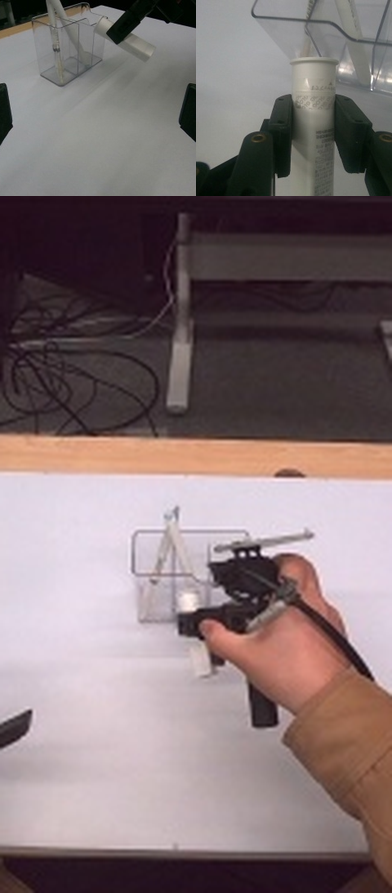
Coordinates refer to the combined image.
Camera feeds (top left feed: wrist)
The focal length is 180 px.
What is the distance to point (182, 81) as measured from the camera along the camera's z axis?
1.114ft

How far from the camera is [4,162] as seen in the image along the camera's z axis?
0.19 m

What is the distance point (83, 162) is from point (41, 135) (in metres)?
0.07

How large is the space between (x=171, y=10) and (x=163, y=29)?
0.33 m

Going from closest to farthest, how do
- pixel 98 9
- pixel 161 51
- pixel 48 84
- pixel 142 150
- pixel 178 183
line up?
pixel 178 183
pixel 142 150
pixel 48 84
pixel 161 51
pixel 98 9

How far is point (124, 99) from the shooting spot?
0.952ft

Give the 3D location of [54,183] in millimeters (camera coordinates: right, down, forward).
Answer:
(-46, 89, 181)

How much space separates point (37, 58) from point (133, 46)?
0.16 meters

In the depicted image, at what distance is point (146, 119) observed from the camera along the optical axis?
0.855 feet

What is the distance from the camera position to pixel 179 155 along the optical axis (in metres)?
0.22

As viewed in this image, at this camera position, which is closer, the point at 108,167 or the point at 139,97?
the point at 108,167

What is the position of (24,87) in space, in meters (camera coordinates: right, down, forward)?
(-0.125, -0.017, 0.292)

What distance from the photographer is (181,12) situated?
22.4 cm

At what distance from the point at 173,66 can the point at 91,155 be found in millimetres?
268

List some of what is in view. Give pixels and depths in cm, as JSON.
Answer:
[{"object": "organizer", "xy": [73, 49], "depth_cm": 27.8}, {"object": "thin white stick", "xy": [55, 38], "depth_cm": 24.3}, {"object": "tube", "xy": [128, 39], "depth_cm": 25.3}]

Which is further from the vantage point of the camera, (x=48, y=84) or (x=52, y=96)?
(x=48, y=84)

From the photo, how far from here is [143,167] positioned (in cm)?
20.5

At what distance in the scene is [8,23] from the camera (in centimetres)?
177.0
